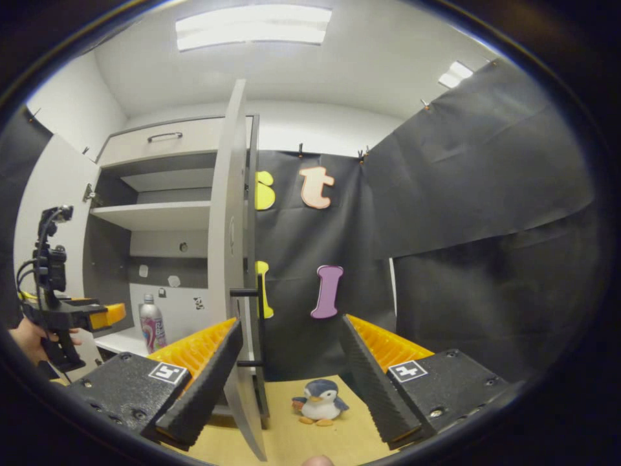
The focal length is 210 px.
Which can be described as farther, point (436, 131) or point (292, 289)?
point (292, 289)

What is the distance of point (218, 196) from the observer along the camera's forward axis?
0.182 meters

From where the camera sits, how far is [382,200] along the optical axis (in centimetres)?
98.0

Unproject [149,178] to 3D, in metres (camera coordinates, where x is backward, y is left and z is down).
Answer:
(-0.515, 0.533, -0.216)

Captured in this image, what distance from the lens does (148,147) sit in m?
0.407

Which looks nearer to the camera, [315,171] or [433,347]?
[433,347]

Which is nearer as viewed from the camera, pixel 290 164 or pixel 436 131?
pixel 436 131

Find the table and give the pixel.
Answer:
[337, 440]

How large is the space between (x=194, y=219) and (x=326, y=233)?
2.133 ft

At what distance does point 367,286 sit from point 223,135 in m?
0.977

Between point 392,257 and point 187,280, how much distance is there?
2.753ft

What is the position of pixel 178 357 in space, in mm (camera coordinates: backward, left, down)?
(-73, 67, 76)

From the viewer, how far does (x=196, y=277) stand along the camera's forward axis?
0.605 m

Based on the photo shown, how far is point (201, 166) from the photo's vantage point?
1.694 ft

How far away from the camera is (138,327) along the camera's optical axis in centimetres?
46.1

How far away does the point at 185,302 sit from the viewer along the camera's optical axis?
572mm

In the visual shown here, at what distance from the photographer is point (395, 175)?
0.883m
